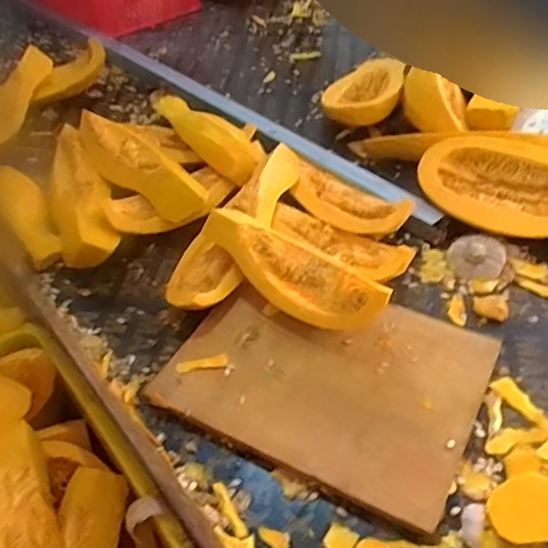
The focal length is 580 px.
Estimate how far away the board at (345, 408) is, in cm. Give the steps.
Endpoints: (181, 345), (467, 445)
True size ≈ 38.4 cm
Apparent size = √((467 − 181)² + (445 − 345)²) = 303 px
Distance = focal length × true size ÷ apparent size = 580 × 38.4 ÷ 303 = 73.5 cm
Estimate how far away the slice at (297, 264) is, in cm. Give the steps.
Endpoints: (202, 229), (376, 316)
True size ≈ 27.2 cm
Apparent size = √((376 − 202)² + (316 − 229)²) = 195 px
Distance = focal length × true size ÷ apparent size = 580 × 27.2 ÷ 195 = 80.9 cm
